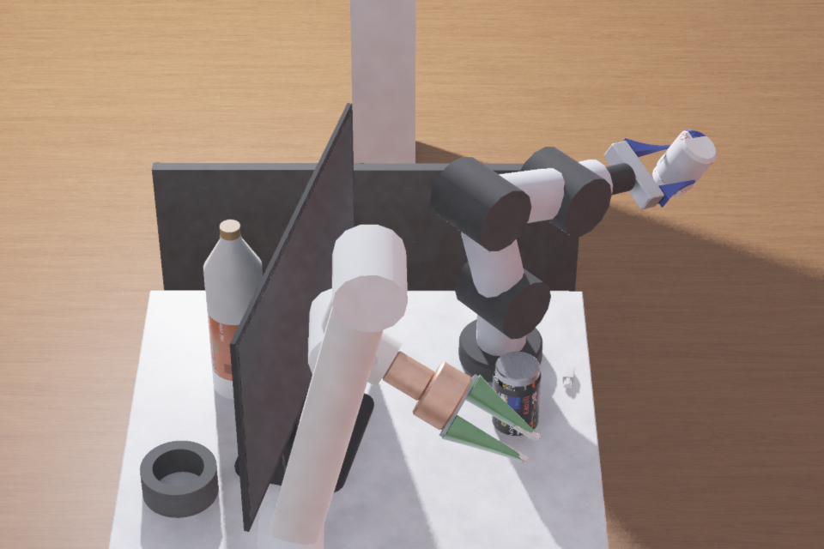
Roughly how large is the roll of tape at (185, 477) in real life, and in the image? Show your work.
Real size ≈ 11.2 cm
Opposite edges: (140, 482), (217, 475)
Apparent size = sqrt((217 - 140)^2 + (482 - 475)^2) = 77 px
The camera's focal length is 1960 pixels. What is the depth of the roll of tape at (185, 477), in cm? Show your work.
Depth = focal length * real size / apparent size = 1960 * 11.2 / 77 = 285.1 cm
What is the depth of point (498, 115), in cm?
498.1
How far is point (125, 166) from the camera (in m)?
4.807
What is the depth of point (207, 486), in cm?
285.9
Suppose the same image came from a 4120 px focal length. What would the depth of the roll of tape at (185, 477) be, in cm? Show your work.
Depth = focal length * real size / apparent size = 4120 * 11.2 / 77 = 599.3 cm
